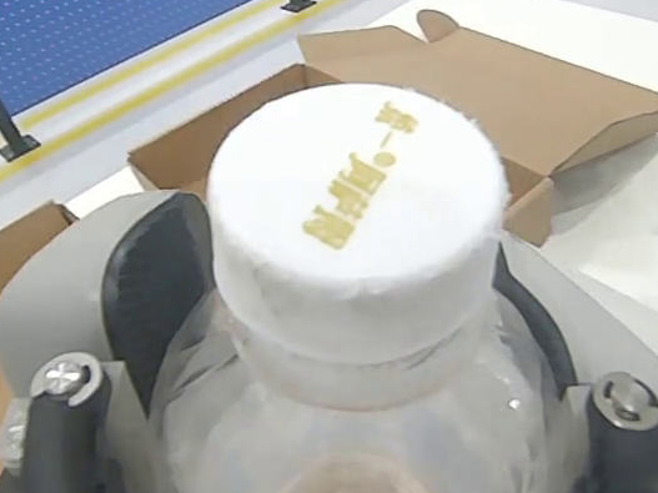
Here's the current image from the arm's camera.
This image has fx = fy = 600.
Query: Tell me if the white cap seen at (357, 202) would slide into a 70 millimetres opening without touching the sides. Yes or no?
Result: Yes.
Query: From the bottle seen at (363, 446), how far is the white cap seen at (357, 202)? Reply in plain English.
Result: About 37 millimetres apart.
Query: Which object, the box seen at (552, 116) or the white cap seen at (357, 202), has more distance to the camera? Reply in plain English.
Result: the box
